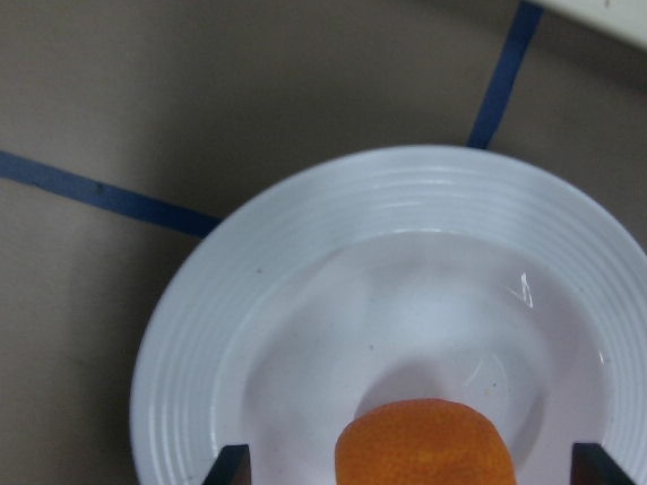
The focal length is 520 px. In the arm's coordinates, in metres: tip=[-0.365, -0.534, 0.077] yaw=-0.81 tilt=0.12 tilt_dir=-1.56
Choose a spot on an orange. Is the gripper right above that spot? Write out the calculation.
Orange: at (431, 471)
Where the gripper would land: (390, 406)
Gap right in the image ≈ 0.011 m
Gap up in the image ≈ -0.015 m
Image right, in the arm's axes = (cos(yaw), sin(yaw)) = (cos(-0.81), sin(-0.81)) = (0.689, -0.724)
Image up, in the arm's axes = (-sin(yaw), cos(yaw)) = (0.724, 0.689)
Move = gap right × image right + gap up × image up = 0.011 × (0.689, -0.724) + (-0.015) × (0.724, 0.689) = (-0.003, -0.018) m
New position = tip + move = (-0.365, -0.534) + (-0.003, -0.018) = (-0.368, -0.552) m
Length of the move = √((-0.003)² + (-0.018)²) = 0.018 m
Lined up (within 0.02 m)? 0.018 < 0.02, so yes
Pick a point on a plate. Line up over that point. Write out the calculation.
Plate: at (396, 179)
Where the gripper would land: (390, 406)
Gap right in the image ≈ 0.004 m
Gap up in the image ≈ 0.084 m
Image right, in the arm's axes = (cos(yaw), sin(yaw)) = (cos(-0.81), sin(-0.81)) = (0.689, -0.724)
Image up, in the arm's axes = (-sin(yaw), cos(yaw)) = (0.724, 0.689)
Move = gap right × image right + gap up × image up = 0.004 × (0.689, -0.724) + 0.084 × (0.724, 0.689) = (0.064, 0.055) m
New position = tip + move = (-0.365, -0.534) + (0.064, 0.055) = (-0.301, -0.479) m
Length of the move = √(0.064² + 0.055²) = 0.084 m
Lined up before the move (within 0.02 m)? 0.084 ≥ 0.02, so no
